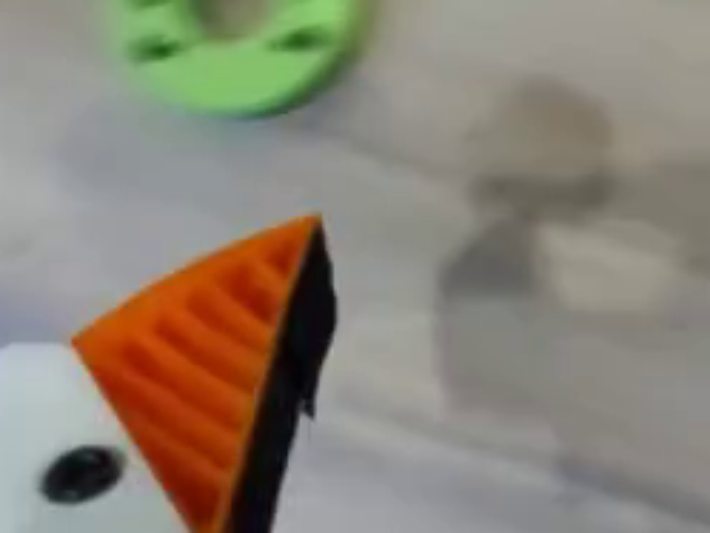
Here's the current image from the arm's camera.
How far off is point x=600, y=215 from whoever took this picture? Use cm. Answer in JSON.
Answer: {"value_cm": 38.3}
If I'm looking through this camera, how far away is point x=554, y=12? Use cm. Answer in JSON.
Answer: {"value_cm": 38.1}
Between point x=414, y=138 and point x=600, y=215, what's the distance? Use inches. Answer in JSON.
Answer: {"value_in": 3.0}
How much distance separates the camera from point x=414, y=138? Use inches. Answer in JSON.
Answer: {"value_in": 15.5}
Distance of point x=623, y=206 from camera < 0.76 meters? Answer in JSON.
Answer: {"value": true}
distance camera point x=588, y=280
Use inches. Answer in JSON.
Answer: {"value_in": 15.2}
